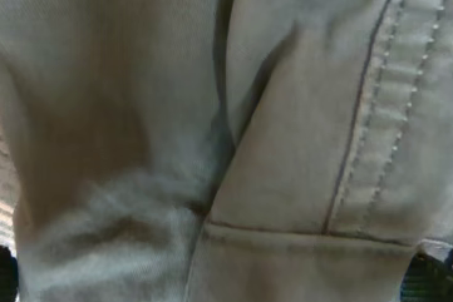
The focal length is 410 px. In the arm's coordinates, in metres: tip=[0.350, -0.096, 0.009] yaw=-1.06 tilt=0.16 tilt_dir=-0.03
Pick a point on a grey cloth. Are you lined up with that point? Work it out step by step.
Grey cloth: at (299, 75)
Going straight down, the gripper lands at: (208, 270)
Error right in the picture ≈ 0.018 m
Error up in the picture ≈ 0.046 m
Picture right, in the arm's axes = (cos(yaw), sin(yaw)) = (cos(-1.06), sin(-1.06)) = (0.489, -0.872)
Picture up, in the arm's axes = (-sin(yaw), cos(yaw)) = (0.872, 0.489)
Move = error right × picture right + error up × picture up = 0.018 × (0.489, -0.872) + 0.046 × (0.872, 0.489) = (0.049, 0.007) m
New position = tip + move = (0.350, -0.096) + (0.049, 0.007) = (0.399, -0.089) m
Length of the move = √(0.049² + 0.007²) = 0.049 m
Lined up (within 0.02 m)? 0.049 ≥ 0.02, so no
